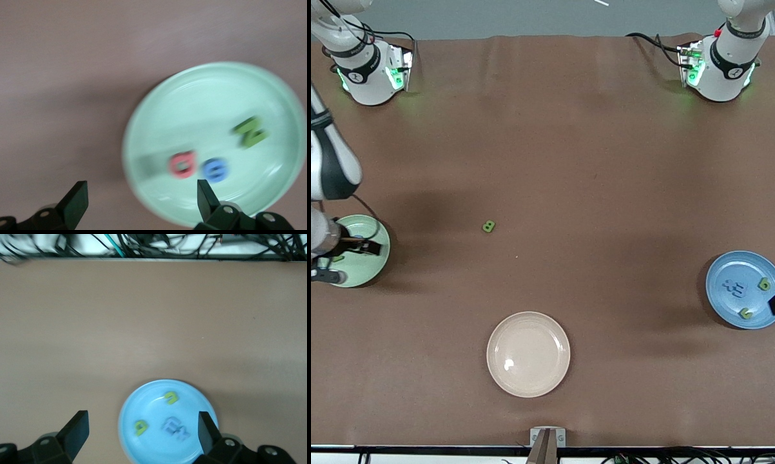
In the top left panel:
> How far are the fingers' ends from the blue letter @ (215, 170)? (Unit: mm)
108 mm in a straight line.
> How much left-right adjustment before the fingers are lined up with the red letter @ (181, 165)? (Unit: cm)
Best guess: 4.5 cm to the right.
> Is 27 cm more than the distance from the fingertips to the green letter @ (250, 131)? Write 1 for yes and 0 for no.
1
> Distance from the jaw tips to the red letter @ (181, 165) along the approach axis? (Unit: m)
The red letter @ (181, 165): 0.064 m.
